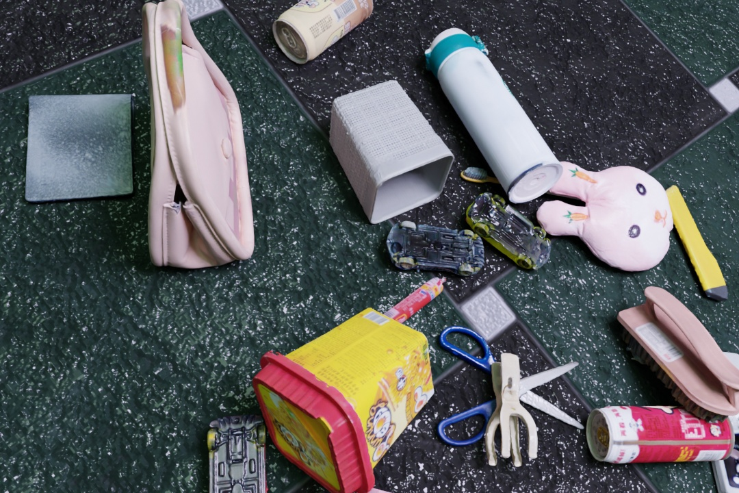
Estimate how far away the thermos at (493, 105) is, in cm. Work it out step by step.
Edge pixels: (441, 32), (543, 194)
True span parallel to the image plane: about 21.8 cm
Apparent span = sqrt((543 - 441)^2 + (194 - 32)^2) = 191 px
Focal length: about 630 px
Distance = focal length * true span / apparent span = 630 * 21.8 / 191 = 71.9 cm
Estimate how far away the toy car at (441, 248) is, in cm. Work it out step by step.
Edge pixels: (386, 243), (484, 253)
True span parallel to the image plane: about 10.3 cm
Apparent span = sqrt((484 - 386)^2 + (253 - 243)^2) = 99 px
Distance = focal length * true span / apparent span = 630 * 10.3 / 99 = 65.5 cm
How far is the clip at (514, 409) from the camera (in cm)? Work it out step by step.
Edge pixels: (514, 354), (514, 466)
True span parallel to the image plane: about 10.6 cm
Apparent span = 466 - 354 = 112 px
Distance = focal length * true span / apparent span = 630 * 10.6 / 112 = 59.6 cm
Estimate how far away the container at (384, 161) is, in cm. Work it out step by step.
Edge pixels: (362, 88), (422, 205)
True span parallel to the image plane: about 13.9 cm
Apparent span = sqrt((422 - 362)^2 + (205 - 88)^2) = 131 px
Distance = focal length * true span / apparent span = 630 * 13.9 / 131 = 66.8 cm
